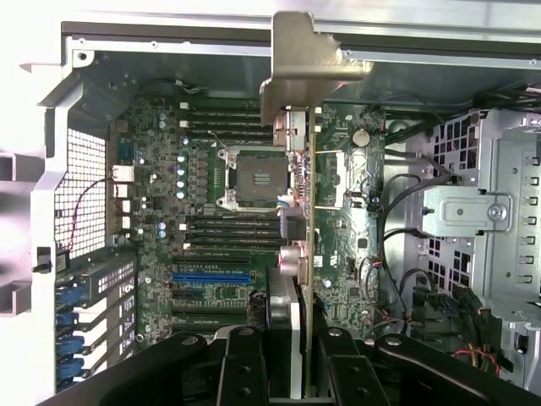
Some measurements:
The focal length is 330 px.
For this image, determine the depth of the gpu at <288, 297>. Tell me briefly.
The gpu at <288, 297> sits about 12.6 cm away.
For this image, determine the depth of the motherboard at <210, 194>. Tell me briefly.
The motherboard at <210, 194> sits about 38.5 cm away.
For this image, determine the depth of the spot at pixel <46, 157>. Tell me briefly.
The spot at pixel <46, 157> sits about 24.7 cm away.
For this image, determine the depth of the spot at pixel <263, 259>. Tell me briefly.
The spot at pixel <263, 259> sits about 39.0 cm away.
For this image, determine the depth of the spot at pixel <188, 88>. Tell me briefly.
The spot at pixel <188, 88> sits about 35.1 cm away.
For this image, determine the depth of the spot at pixel <212, 105>. Tell me briefly.
The spot at pixel <212, 105> sits about 37.9 cm away.
When you look at this photo, can you tell me which of the two, the spot at pixel <369, 376> or the spot at pixel <482, 49>, is positioned farther away from the camera that took it? Tell me briefly.
The spot at pixel <482, 49> is deeper.
For the log: distance between the gpu at <288, 297> and the motherboard at <210, 194>? Tell me briefly.
Somewhere around 27.4 cm.
